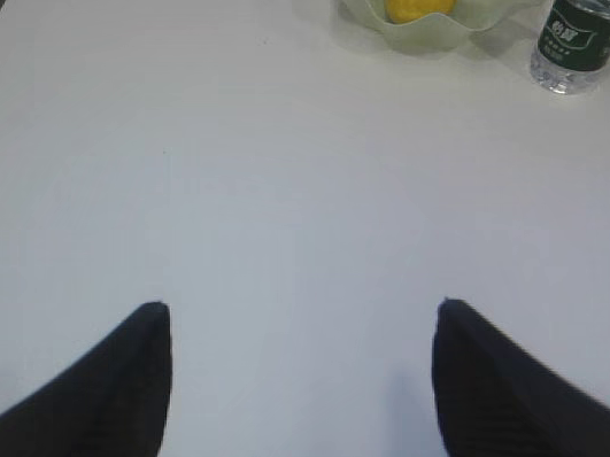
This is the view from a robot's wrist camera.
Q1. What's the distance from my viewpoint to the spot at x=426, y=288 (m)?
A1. 0.383 m

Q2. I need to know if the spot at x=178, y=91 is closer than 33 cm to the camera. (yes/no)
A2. No

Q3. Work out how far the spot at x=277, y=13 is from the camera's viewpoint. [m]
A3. 0.549 m

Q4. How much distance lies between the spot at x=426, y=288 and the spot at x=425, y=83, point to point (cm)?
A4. 20.5 cm

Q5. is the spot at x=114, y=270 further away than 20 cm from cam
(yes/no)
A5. Yes

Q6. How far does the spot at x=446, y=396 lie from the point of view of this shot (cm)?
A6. 11.3 cm

